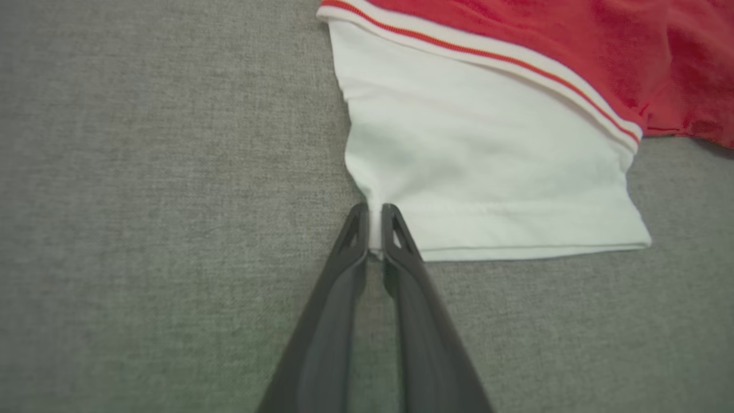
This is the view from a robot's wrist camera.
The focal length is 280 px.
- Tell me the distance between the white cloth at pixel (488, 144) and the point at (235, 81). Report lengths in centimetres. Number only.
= 10.5
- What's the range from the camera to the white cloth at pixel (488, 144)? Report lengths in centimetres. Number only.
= 11.2
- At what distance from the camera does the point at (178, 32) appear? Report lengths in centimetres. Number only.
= 11.6
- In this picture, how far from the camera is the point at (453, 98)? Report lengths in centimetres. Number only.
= 12.0
